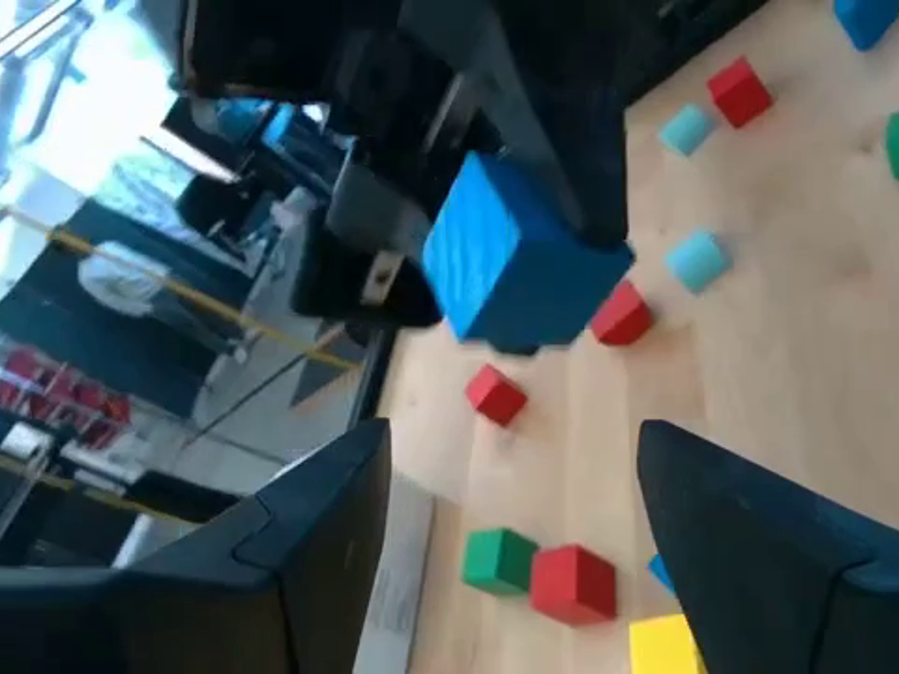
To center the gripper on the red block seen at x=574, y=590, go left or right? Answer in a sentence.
With respect to the fingers, the red block seen at x=574, y=590 is located on the right.
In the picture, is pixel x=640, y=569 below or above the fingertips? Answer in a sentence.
Pixel x=640, y=569 appears below the fingertips in the picture.
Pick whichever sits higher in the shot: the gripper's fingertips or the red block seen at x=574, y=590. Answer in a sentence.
In the shot, the gripper's fingertips appear higher than the red block seen at x=574, y=590.
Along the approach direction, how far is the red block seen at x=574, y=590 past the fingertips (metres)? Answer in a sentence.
The approach-axis offset between the TCP and the red block seen at x=574, y=590 is 0.130 m.
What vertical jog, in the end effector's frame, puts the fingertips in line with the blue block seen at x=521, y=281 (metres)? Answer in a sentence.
The gripper's vertical error to the blue block seen at x=521, y=281, expressed in its own frame, is 0.026 m up.
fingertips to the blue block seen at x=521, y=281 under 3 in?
Yes
